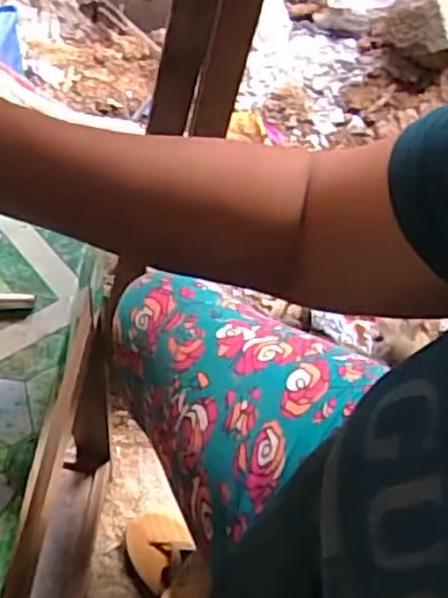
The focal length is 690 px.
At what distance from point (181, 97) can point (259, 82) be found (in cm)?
69.2

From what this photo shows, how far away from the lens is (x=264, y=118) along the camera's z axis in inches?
52.24

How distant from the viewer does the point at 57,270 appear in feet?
1.693

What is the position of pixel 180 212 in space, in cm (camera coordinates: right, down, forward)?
(-2.6, -5.1, 39.8)

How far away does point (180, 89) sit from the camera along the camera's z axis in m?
0.719

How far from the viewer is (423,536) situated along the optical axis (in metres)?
0.271

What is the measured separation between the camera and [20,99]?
38.89 inches

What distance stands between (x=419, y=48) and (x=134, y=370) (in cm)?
92.8

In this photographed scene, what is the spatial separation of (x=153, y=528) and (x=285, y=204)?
2.276ft

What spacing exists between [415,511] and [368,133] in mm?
1155

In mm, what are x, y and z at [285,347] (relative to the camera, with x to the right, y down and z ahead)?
(52, 40, 618)

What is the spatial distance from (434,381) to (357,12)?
4.206 ft

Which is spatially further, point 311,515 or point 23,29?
point 23,29

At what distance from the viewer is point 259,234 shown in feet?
1.364

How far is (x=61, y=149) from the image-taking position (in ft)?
1.206

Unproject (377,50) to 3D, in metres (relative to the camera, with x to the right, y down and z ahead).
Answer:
(0.304, -0.498, 1.369)

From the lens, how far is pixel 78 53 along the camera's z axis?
1.386 m

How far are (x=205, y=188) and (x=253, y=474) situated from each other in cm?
24.6

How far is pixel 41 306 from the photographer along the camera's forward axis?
0.504 metres

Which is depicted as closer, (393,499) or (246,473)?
(393,499)

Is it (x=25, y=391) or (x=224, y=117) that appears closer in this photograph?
(x=25, y=391)

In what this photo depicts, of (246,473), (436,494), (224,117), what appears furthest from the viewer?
(224,117)

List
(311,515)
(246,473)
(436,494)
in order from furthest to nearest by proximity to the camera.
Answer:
(246,473)
(311,515)
(436,494)
